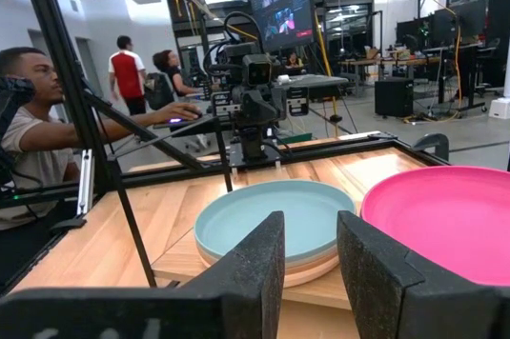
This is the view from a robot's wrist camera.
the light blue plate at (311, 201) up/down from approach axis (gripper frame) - 12.1 cm down
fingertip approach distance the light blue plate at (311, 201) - 26.2 cm
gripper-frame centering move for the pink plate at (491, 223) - 18.9 cm to the right, then 9.7 cm down
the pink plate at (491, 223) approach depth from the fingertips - 16.4 cm
